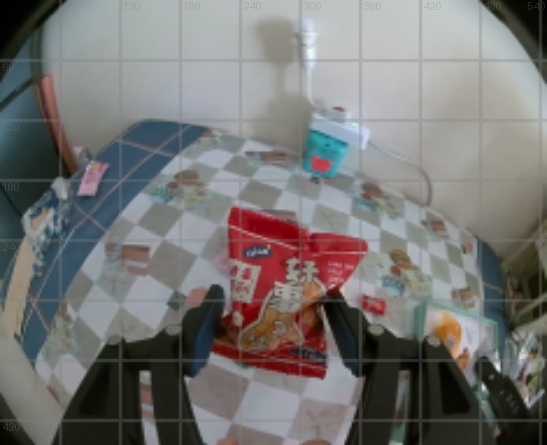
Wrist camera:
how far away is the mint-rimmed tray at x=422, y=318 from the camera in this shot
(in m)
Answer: 0.244 m
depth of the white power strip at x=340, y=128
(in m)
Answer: 0.337 m
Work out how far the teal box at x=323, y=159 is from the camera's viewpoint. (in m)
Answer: 0.387 m
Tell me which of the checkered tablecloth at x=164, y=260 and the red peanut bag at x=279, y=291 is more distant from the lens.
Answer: the checkered tablecloth
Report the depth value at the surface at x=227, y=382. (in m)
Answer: 0.198 m
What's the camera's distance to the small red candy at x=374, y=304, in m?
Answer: 0.261 m
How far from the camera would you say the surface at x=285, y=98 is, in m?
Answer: 0.382 m
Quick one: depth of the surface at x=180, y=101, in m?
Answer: 0.451 m
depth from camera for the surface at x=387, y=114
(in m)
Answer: 0.326 m
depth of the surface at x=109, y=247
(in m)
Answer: 0.268 m
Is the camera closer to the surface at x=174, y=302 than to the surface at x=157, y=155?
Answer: yes
